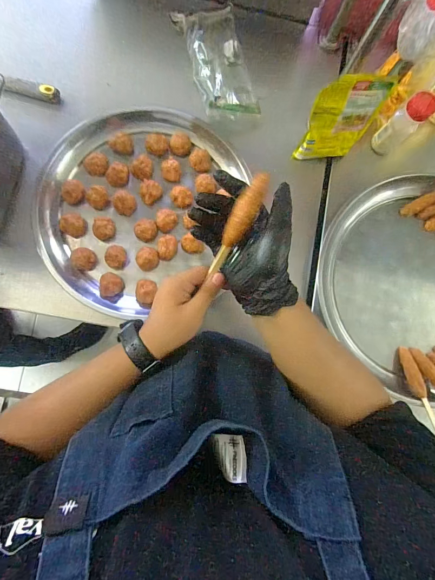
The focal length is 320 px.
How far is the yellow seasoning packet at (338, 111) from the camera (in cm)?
56.7
